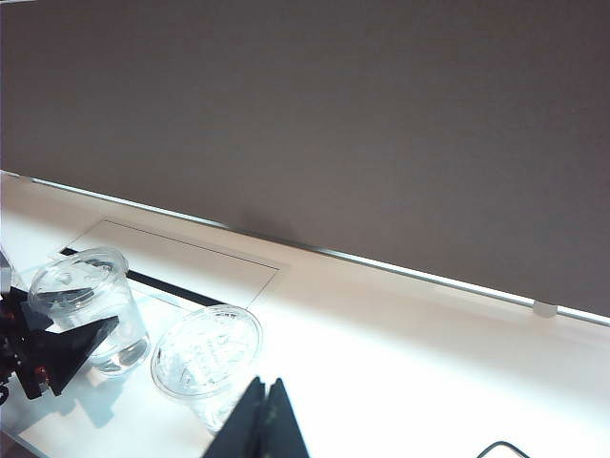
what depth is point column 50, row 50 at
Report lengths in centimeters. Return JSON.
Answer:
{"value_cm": 60.9}
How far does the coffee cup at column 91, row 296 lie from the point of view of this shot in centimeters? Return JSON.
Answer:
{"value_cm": 44.1}
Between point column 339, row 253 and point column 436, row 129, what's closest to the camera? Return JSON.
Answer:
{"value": "point column 436, row 129"}
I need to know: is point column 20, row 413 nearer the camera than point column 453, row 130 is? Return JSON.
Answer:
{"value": false}
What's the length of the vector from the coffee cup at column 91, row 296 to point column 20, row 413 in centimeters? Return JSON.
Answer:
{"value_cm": 16.7}
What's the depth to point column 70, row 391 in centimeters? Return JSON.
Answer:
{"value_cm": 48.7}
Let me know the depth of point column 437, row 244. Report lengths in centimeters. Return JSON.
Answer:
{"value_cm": 48.7}
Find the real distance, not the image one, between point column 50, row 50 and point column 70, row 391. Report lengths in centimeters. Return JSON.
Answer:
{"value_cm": 45.9}
